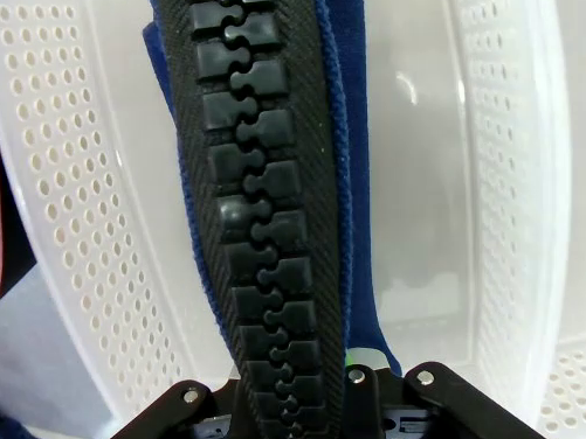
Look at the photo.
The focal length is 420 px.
[request] is the spot at pixel [215, 366] behind the spot at pixel [358, 411] depth-wise
Reply YES or NO.
[reply] YES
[request] is the spot at pixel [453, 269] behind the spot at pixel [344, 46] depth-wise
Reply YES or NO.
[reply] YES
[request] I want to know how far the spot at pixel [16, 91] is from the camera. Give it in centimetres. Just the number.
[reply] 15.3
[request] Depth of the spot at pixel [32, 115] from the viewer in centimetres? Just the number.
[reply] 16.2
[request] Q: distance between the spot at pixel [16, 91] and the spot at pixel [215, 366] in centimetres? Just the number.
[reply] 20.6
[request] What's the range from the camera to the spot at pixel [501, 185] in centimetres? Just the number.
[reply] 17.1
